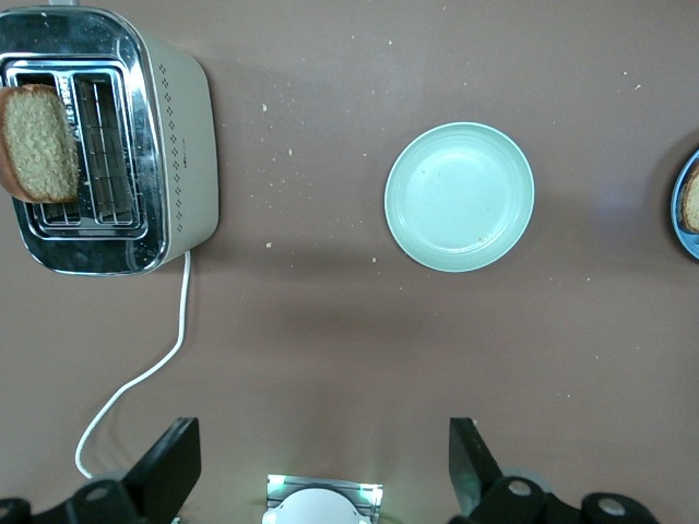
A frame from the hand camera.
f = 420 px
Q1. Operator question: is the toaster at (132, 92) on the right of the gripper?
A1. No.

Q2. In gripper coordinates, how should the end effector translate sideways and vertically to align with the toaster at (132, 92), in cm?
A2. Move 19.1 cm left and 20.2 cm up.

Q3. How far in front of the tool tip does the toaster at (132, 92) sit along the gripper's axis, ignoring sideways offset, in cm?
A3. 23.7 cm along the approach axis.

